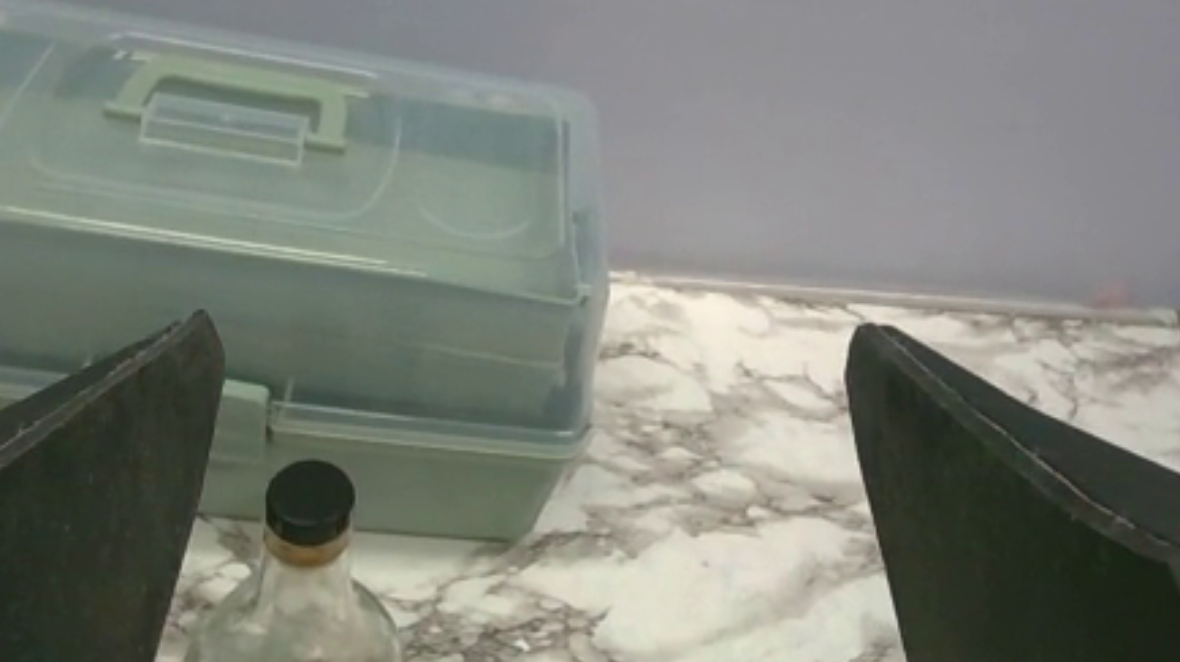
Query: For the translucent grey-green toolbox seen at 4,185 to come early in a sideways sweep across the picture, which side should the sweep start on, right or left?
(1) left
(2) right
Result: (1)
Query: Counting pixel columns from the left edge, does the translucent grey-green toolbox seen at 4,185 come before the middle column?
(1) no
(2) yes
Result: (2)
